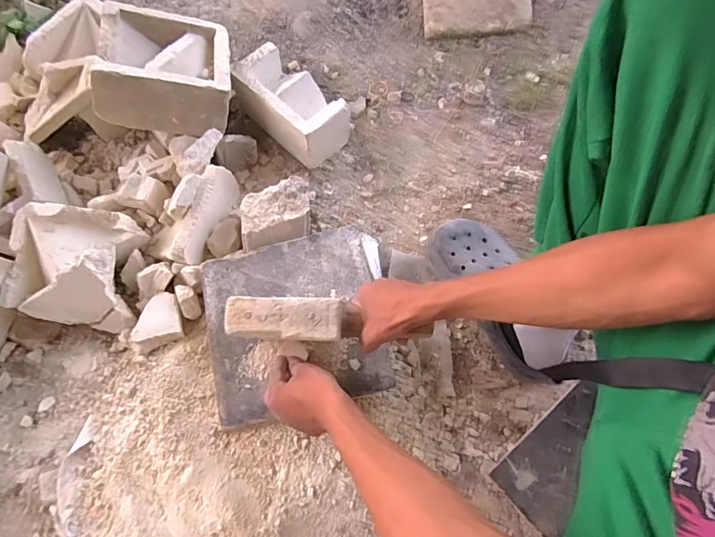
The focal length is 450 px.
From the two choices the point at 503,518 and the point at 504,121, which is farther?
the point at 504,121

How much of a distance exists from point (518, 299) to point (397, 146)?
1.557ft

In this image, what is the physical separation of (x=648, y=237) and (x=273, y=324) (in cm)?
37.9

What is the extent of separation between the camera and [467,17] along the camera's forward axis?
0.848 metres

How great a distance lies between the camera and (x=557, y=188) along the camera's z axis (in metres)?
0.482

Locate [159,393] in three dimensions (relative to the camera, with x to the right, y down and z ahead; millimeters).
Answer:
(-275, 173, 620)

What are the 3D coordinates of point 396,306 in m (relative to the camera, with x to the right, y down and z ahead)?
(0.044, 0.042, 0.507)

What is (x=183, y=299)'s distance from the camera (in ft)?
2.184

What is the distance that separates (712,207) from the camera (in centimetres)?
35.9

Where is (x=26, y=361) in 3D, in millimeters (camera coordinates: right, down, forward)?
(-519, 145, 694)

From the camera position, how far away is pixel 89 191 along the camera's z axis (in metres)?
0.800

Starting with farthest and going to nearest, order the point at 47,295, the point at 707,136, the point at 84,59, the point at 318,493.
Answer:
1. the point at 84,59
2. the point at 47,295
3. the point at 318,493
4. the point at 707,136

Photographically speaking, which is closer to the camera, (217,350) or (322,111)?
(217,350)

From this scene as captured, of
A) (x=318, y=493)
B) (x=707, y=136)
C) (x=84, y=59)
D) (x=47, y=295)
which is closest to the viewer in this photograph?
(x=707, y=136)

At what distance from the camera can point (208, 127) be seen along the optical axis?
75.6cm

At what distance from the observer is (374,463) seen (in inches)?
15.22

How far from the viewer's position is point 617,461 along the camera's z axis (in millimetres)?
367

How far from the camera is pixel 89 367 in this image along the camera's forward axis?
0.673 m

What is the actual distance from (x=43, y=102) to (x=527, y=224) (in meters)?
0.855

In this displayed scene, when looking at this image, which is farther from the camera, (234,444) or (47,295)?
(47,295)

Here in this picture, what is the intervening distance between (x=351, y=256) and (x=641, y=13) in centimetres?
42.8

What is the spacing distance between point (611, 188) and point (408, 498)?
0.310 metres

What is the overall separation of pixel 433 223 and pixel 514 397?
29.7 cm
